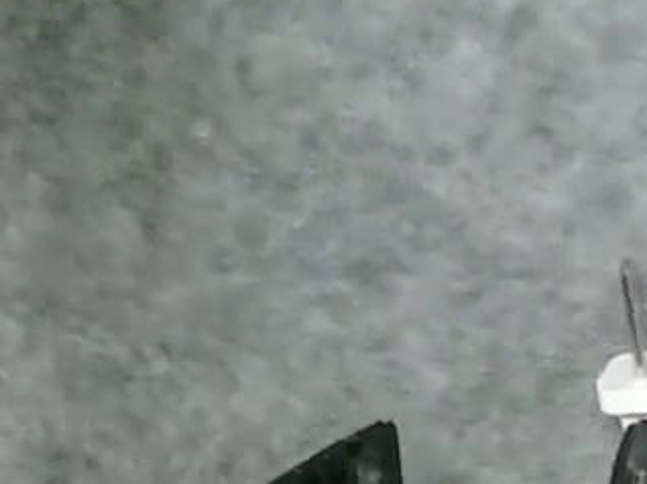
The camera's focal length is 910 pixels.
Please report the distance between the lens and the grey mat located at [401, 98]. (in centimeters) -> 13.1 centimetres.
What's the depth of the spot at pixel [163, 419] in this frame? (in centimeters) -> 15.8 centimetres.
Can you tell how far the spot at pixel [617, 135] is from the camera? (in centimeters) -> 12.0 centimetres.
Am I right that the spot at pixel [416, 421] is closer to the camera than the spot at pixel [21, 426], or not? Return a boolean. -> True
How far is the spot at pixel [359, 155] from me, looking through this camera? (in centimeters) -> 13.6 centimetres.
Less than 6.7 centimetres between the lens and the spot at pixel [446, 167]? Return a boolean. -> False
